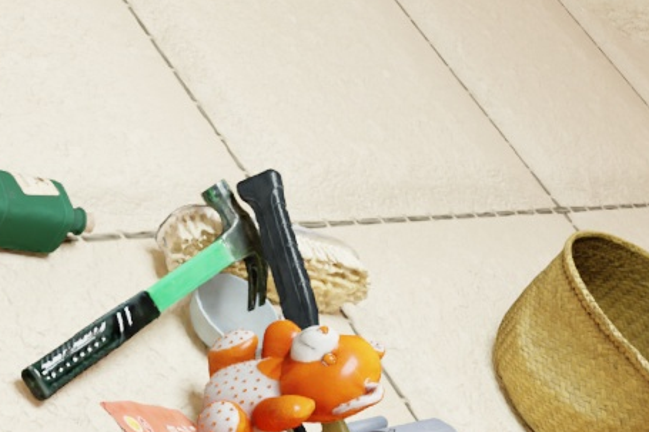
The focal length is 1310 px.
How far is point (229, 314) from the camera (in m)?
1.35
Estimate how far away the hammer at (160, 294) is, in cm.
125.0
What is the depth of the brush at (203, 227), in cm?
144.0
